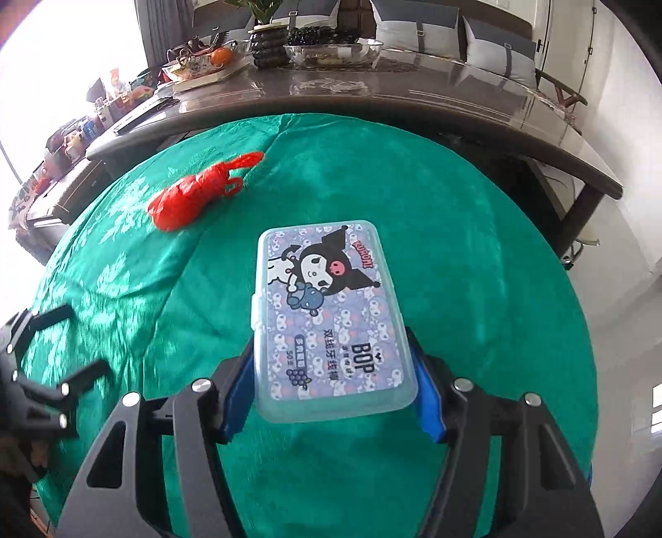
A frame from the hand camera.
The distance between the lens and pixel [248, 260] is 18.4 cm.
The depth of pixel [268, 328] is 9.7 cm.
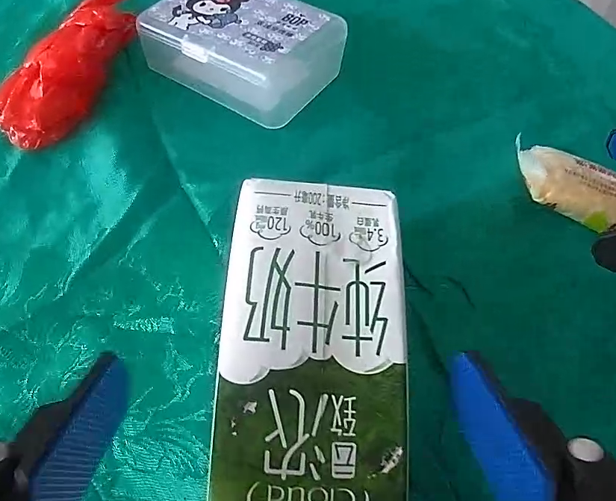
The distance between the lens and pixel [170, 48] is 18.8 cm.
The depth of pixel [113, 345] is 14.5 cm.
